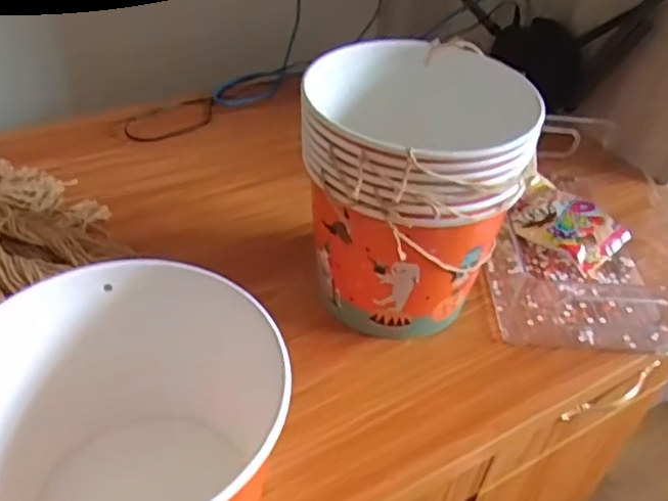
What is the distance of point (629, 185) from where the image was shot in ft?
2.187

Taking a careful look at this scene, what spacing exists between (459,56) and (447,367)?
0.240 metres

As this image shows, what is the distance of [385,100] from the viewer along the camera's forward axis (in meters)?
0.508

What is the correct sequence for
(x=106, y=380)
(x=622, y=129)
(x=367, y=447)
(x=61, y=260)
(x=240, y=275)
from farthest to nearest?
(x=622, y=129)
(x=240, y=275)
(x=61, y=260)
(x=367, y=447)
(x=106, y=380)

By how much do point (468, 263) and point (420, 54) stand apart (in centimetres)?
17.2

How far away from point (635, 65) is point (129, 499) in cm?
64.0

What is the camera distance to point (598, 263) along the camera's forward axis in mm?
567

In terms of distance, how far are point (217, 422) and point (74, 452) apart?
0.290 ft

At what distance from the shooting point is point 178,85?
895 mm

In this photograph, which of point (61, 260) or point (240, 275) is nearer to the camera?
point (61, 260)

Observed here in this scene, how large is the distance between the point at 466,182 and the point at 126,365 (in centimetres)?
24.1

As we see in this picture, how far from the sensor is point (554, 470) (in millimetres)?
734

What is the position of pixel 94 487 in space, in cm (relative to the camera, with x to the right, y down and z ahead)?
(-14.7, 14.5, 38.6)

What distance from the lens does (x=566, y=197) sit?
2.052 feet

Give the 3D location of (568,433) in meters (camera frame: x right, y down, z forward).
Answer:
(0.231, 0.180, 0.620)

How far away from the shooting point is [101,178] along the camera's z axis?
24.92 inches

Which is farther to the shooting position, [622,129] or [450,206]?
[622,129]

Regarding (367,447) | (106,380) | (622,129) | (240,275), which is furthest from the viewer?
(622,129)

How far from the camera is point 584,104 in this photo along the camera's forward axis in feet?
2.344

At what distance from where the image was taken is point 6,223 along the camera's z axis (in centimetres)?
47.5

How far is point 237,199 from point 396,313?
234 millimetres

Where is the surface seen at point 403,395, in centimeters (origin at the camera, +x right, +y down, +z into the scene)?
(5.2, 10.7, 46.6)
